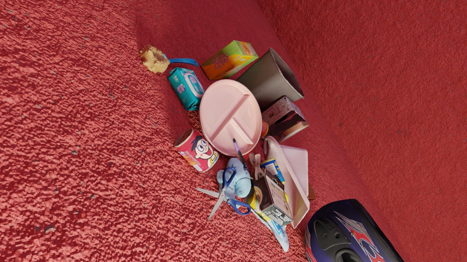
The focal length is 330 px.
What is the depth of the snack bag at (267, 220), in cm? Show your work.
Edge pixels: (246, 197), (288, 249)
Actual size ≈ 19.3 cm
Size in pixels = sqrt((288 - 246)^2 + (249 - 197)^2) = 67 px
Distance = focal length * actual size / size in pixels = 330 * 19.3 / 67 = 95.1 cm
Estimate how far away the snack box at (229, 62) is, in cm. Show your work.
Edge pixels: (206, 75), (251, 45)
Actual size ≈ 20.6 cm
Size in pixels = sqrt((251 - 206)^2 + (75 - 45)^2) = 54 px
Distance = focal length * actual size / size in pixels = 330 * 20.6 / 54 = 125.9 cm
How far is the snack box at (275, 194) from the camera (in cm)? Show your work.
Edge pixels: (266, 170), (281, 226)
Actual size ≈ 16.5 cm
Size in pixels = sqrt((281 - 266)^2 + (226 - 170)^2) = 58 px
Distance = focal length * actual size / size in pixels = 330 * 16.5 / 58 = 93.9 cm
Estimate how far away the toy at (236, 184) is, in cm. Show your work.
Edge pixels: (234, 157), (234, 199)
Actual size ≈ 11.3 cm
Size in pixels = 199 - 157 = 42 px
Distance = focal length * actual size / size in pixels = 330 * 11.3 / 42 = 88.8 cm
